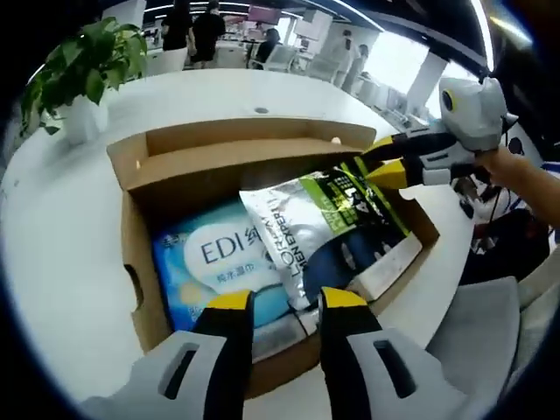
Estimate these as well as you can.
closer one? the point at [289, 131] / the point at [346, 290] The point at [346, 290].
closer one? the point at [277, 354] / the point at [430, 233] The point at [277, 354].
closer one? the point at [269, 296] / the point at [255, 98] The point at [269, 296].
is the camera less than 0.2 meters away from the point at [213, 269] Yes.
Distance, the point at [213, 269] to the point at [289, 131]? 0.275 meters.
